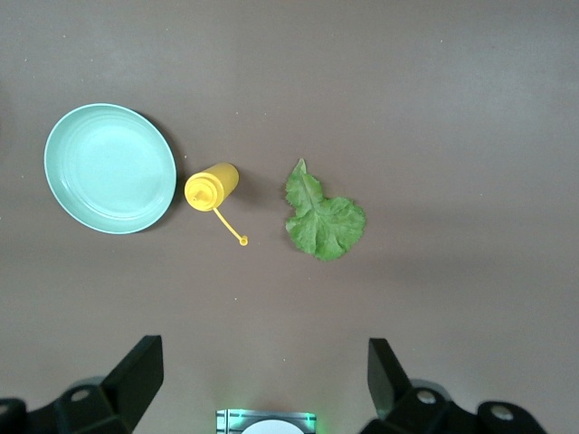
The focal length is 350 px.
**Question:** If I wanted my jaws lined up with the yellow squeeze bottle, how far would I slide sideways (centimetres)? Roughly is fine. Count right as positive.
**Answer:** -8

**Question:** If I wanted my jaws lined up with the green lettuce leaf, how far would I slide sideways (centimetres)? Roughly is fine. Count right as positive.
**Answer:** 7

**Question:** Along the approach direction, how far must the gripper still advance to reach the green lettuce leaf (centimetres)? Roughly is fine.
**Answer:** 41

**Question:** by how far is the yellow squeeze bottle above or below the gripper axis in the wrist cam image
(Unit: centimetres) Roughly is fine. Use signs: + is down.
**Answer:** -7

